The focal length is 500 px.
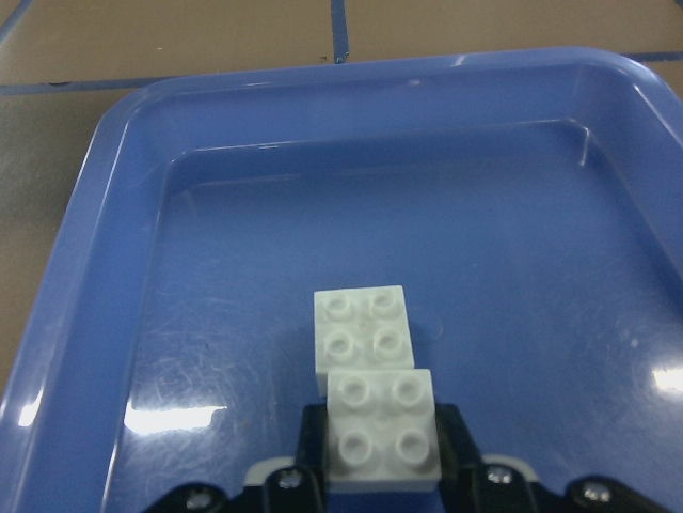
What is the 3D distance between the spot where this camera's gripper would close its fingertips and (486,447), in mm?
35

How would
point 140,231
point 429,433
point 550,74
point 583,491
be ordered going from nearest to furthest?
1. point 583,491
2. point 429,433
3. point 140,231
4. point 550,74

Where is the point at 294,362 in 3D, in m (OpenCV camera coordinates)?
(-0.018, 0.039, 0.183)

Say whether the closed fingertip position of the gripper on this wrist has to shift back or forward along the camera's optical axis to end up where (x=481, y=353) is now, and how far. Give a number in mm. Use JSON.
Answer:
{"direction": "forward", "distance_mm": 22}

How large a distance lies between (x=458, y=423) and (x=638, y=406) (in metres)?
0.072

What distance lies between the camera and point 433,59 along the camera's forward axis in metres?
0.251

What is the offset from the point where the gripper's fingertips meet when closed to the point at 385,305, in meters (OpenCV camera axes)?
(0.003, -0.041, 0.011)

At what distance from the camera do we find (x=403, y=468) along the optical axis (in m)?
0.139

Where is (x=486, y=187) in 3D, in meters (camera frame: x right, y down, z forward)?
(0.067, -0.033, 0.235)

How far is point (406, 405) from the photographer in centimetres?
14.7

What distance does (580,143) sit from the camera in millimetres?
252

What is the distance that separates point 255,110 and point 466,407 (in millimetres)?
172

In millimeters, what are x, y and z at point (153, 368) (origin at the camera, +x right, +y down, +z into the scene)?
(-71, 41, 184)

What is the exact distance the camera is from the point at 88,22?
35.7cm

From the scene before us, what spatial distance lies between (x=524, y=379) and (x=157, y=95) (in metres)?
0.208

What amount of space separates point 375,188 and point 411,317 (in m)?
0.073

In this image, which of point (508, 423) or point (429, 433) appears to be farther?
point (508, 423)

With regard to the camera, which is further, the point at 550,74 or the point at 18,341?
the point at 550,74

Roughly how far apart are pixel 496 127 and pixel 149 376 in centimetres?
20.5

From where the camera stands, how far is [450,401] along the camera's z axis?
6.76 inches

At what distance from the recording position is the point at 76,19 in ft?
1.186

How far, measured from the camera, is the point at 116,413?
0.172 m

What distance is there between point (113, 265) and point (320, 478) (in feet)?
0.409

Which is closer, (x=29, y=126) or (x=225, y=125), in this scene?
(x=225, y=125)

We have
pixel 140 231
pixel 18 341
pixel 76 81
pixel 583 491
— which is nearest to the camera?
pixel 583 491

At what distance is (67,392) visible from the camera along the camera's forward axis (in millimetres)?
158

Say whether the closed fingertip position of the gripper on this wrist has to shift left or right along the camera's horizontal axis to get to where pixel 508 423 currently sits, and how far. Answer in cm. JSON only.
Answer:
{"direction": "right", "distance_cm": 4.3}
